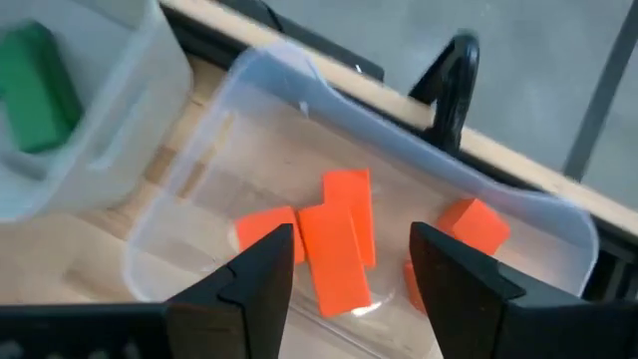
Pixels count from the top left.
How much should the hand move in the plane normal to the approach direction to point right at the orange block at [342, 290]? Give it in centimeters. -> 0.1 cm left, 6.3 cm down.
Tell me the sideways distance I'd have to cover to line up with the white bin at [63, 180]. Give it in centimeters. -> 13.6 cm left.
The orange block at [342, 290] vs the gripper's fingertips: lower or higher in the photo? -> Lower.
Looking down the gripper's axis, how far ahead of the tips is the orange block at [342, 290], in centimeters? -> Approximately 4.9 cm.
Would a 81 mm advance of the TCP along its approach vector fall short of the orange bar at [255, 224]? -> No.
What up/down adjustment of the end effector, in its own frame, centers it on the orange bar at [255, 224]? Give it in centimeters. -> 2.3 cm down.
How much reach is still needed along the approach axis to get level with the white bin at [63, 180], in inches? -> Approximately 1.8 in.
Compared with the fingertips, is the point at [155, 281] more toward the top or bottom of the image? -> Bottom.
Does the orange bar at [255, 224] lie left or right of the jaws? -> Left.
